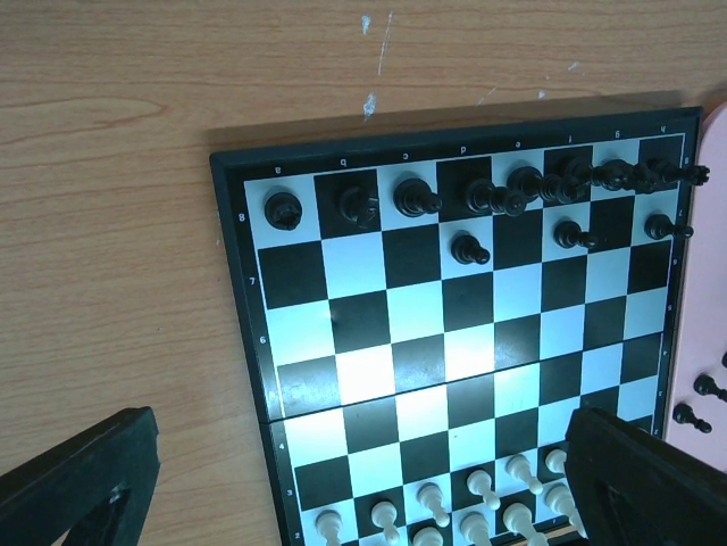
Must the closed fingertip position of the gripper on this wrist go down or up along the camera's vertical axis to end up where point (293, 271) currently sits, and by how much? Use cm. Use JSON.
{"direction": "up", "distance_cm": 3.6}

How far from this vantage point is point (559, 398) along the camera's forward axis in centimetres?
28.7

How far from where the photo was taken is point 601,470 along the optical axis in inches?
3.19

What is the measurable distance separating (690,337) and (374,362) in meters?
0.246

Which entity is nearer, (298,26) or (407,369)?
(298,26)

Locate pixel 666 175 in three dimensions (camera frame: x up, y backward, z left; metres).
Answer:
(0.057, -0.252, -0.176)

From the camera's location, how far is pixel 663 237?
266 mm

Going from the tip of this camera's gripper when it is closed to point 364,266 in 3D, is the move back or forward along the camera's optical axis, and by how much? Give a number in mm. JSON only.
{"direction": "forward", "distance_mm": 136}

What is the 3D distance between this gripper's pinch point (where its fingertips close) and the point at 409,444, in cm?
18.6

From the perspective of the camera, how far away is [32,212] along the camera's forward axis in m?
0.202

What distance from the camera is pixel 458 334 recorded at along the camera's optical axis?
10.06 inches

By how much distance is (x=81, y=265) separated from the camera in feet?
0.699

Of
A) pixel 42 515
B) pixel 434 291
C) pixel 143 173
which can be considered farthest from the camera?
pixel 434 291

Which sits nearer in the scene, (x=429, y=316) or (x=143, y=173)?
(x=143, y=173)

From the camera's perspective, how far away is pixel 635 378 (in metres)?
0.300

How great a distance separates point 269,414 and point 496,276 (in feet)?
0.483

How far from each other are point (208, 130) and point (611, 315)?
0.855ft

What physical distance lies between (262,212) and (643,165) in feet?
0.646

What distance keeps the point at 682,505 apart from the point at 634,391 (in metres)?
0.285

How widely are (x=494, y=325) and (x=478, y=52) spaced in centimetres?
15.1

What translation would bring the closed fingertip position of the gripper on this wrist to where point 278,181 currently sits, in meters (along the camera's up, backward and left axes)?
(0.079, -0.115, 0.039)

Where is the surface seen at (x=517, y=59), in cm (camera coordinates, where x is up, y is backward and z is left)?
(11.7, -24.0, -8.6)

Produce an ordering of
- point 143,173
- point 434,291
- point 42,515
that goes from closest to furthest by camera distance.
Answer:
point 42,515 → point 143,173 → point 434,291

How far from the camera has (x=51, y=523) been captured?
64 millimetres

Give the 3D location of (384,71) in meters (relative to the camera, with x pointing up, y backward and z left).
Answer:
(0.104, -0.225, -0.013)

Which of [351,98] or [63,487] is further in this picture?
[351,98]

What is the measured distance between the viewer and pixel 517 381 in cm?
27.5
